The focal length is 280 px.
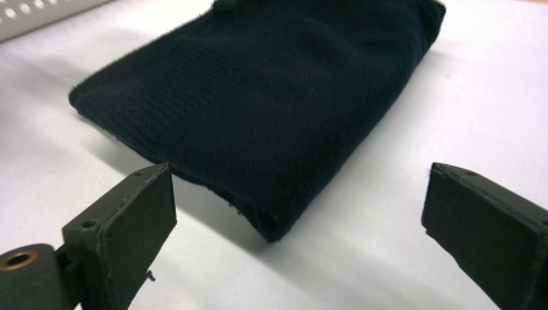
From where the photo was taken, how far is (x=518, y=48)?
234 millimetres

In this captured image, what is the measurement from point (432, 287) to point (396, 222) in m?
0.030

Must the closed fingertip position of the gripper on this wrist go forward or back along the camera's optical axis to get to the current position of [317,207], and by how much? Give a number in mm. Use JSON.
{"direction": "forward", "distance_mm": 31}

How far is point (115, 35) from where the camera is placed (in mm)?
300

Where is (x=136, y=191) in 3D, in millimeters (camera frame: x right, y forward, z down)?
(-34, 69, 9)

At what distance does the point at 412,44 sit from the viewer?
7.06 inches

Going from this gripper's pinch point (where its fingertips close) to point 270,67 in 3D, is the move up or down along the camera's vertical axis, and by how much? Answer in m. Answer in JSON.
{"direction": "up", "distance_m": 0.057}

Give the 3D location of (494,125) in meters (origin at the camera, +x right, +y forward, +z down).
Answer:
(0.139, 0.175, -0.018)

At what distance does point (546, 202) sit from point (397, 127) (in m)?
0.080

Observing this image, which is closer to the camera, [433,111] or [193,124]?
[193,124]

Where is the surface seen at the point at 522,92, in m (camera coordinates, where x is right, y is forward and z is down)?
(0.174, 0.195, -0.044)

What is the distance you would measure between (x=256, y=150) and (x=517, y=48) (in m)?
0.255

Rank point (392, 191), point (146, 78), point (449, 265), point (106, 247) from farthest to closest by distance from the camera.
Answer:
point (146, 78), point (392, 191), point (449, 265), point (106, 247)

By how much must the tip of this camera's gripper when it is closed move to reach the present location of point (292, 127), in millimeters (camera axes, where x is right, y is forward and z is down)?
(0, 19, -19)

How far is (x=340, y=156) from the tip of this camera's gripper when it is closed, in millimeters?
31

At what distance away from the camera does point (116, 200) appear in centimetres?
6.7

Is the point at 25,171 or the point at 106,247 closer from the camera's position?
the point at 106,247

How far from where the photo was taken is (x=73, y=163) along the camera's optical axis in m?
0.174

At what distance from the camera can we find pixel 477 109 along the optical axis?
186mm

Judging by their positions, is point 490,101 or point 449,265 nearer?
point 449,265

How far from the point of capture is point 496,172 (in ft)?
0.495

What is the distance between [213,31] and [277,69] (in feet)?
0.252

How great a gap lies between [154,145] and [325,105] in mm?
85

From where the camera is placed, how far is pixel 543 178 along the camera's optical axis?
0.481 ft

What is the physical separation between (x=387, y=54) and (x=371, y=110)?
0.050m

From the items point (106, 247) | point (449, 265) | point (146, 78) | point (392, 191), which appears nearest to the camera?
point (106, 247)

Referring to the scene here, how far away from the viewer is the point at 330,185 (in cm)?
15.2
